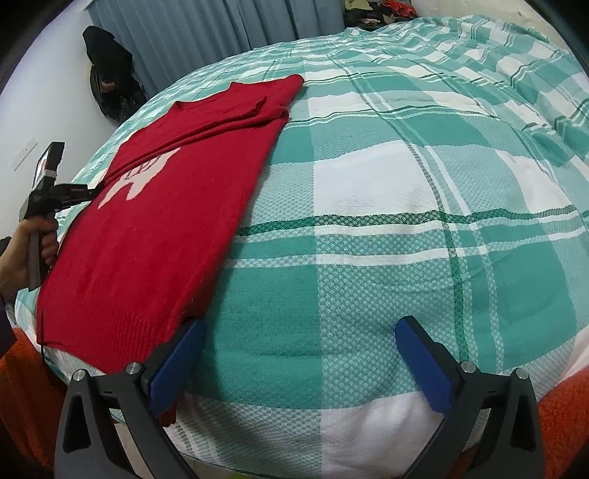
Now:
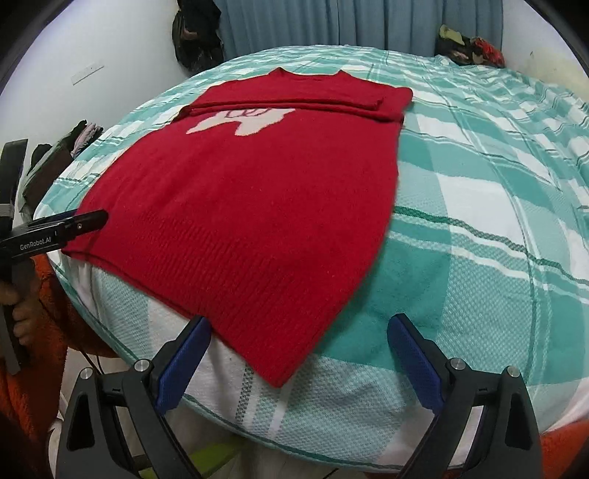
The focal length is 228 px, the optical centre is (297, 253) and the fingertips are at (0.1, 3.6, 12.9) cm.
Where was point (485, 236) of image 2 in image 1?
[371, 222]
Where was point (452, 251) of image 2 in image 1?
[318, 261]
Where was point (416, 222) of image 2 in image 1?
[272, 237]
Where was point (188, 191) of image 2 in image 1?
[97, 271]
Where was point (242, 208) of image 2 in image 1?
[127, 278]
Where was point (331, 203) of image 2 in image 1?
[186, 249]
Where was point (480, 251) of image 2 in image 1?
[361, 247]
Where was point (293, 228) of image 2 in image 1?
[158, 287]
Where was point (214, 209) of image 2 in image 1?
[111, 283]
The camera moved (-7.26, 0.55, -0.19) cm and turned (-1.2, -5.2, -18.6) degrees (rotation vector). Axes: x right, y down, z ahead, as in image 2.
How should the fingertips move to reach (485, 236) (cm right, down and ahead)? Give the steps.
In image 1: (371, 222)
Lens distortion: too large to triangulate
Estimated depth ≈ 11.6 cm
Right of the camera ≈ 12.8 cm
Down from the camera ≈ -1.1 cm
From the fingertips = (right, down, depth) - fingertips = (12.8, -1.1, 11.6) - (0.1, 3.6, 12.9) = (12.7, -4.7, -1.3) cm
Would the fingertips close on that exact spot? no
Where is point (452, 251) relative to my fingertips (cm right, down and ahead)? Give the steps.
In image 1: (318, 261)
Lens distortion: too large to triangulate
Estimated depth ≈ 11.2 cm
Right of the camera ≈ 9.2 cm
Down from the camera ≈ -0.1 cm
From the fingertips = (right, down, depth) - fingertips = (9.2, -0.1, 11.2) - (0.1, 3.6, 12.9) = (9.1, -3.7, -1.7) cm
Would the fingertips close on that exact spot? no
